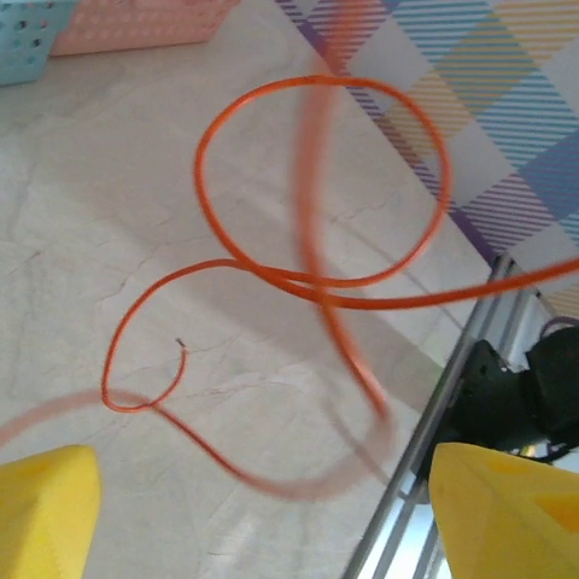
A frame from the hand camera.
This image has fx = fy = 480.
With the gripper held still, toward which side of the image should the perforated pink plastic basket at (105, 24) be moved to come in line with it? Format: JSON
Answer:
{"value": "right"}
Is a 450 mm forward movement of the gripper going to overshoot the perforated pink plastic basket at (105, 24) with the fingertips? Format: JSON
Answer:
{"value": true}
